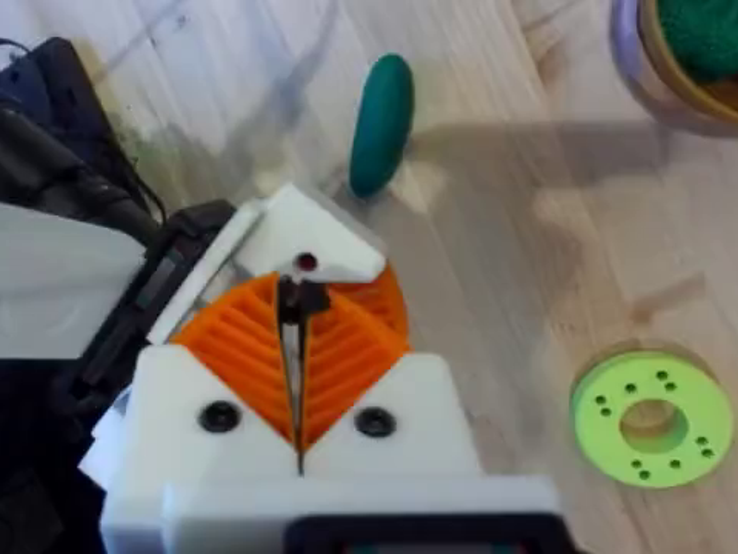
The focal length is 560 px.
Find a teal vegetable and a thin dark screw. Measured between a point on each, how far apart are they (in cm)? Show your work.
Teal vegetable: at (380, 125), depth ≈ 35.1 cm
Thin dark screw: at (292, 297), depth ≈ 18.5 cm
Offset across the image ≈ 11.4 cm
Depth offset = 35.1 − 18.5 = 16.6 cm
Straight-line distance = √(offset across the image² + depth offset²) = √(11.4² + 16.6²) = 20.1 cm
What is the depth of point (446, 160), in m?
0.372
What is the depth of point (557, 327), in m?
0.375
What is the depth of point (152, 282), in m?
0.227
